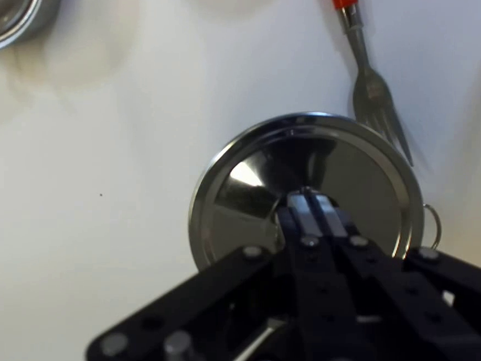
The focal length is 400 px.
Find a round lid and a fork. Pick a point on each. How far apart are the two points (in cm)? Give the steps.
Round lid: pixel (315, 150), depth ≈ 17.0 cm
Fork: pixel (374, 108), depth ≈ 25.5 cm
Offset in the image plane ≈ 6.4 cm
Depth offset = 25.5 - 17.0 = 8.5 cm
Distance = √(offset in the image plane² + depth offset²) = √(6.4² + 8.5²) = 10.6 cm
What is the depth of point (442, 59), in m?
0.25
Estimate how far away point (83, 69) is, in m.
0.26
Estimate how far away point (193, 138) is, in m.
0.27
